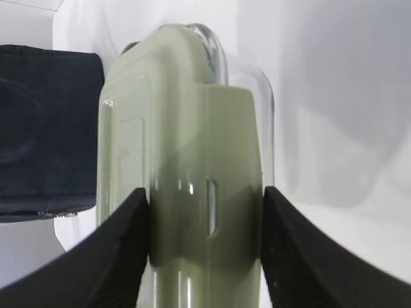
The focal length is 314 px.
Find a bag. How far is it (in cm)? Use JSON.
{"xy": [45, 127], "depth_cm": 40.7}
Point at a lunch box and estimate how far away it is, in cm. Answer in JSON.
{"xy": [179, 127], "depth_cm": 10.6}
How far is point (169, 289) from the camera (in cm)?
10.6
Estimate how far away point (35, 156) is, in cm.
39.5
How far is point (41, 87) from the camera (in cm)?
42.8
